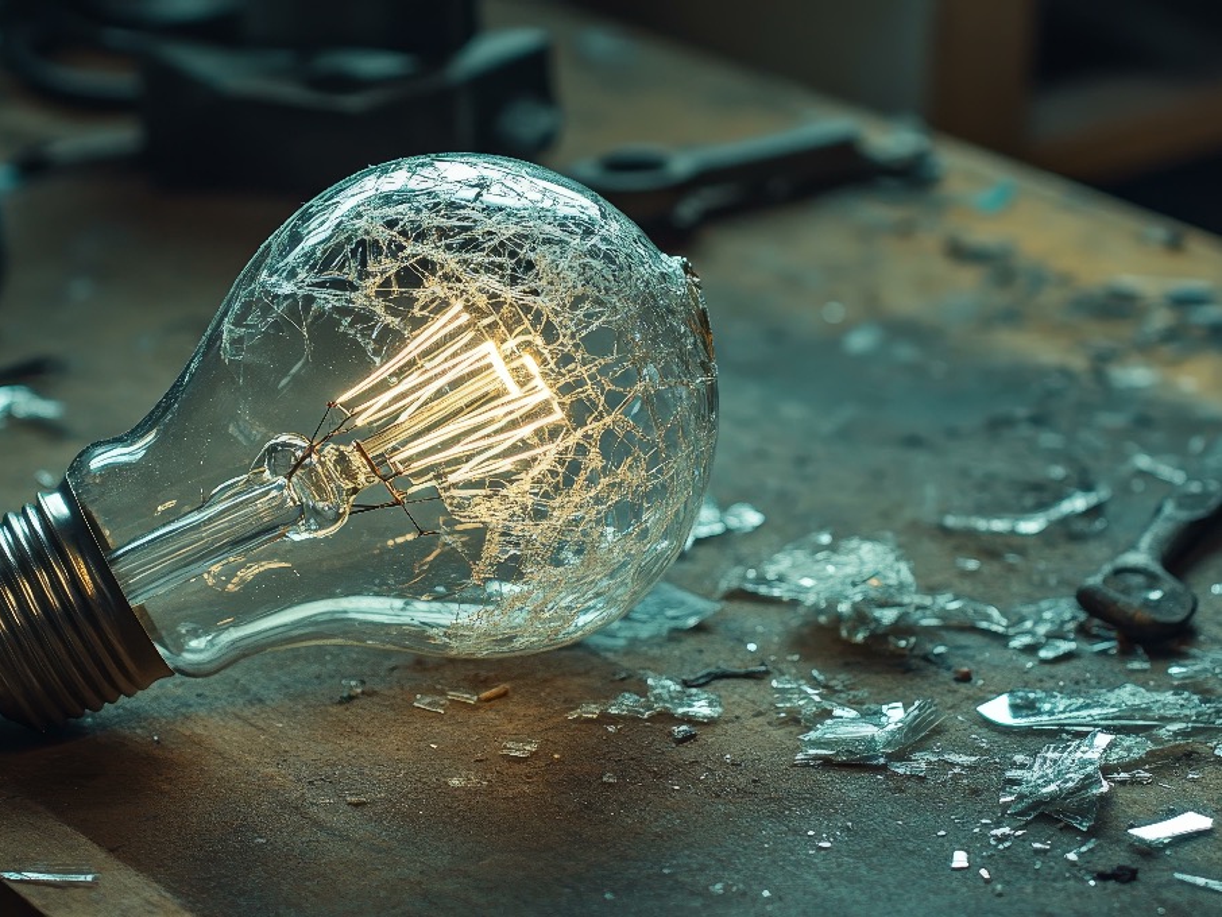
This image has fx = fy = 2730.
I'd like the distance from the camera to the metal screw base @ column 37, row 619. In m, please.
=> Estimated at 0.336 m.
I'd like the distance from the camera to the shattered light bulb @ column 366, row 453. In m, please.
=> Estimated at 0.337 m.
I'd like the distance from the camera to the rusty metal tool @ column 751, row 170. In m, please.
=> Estimated at 0.531 m.
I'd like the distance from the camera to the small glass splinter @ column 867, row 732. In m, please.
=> Estimated at 0.349 m.
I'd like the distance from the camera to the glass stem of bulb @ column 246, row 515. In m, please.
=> Estimated at 0.339 m.
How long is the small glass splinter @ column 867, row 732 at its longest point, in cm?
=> I'd guess 1.9 cm.
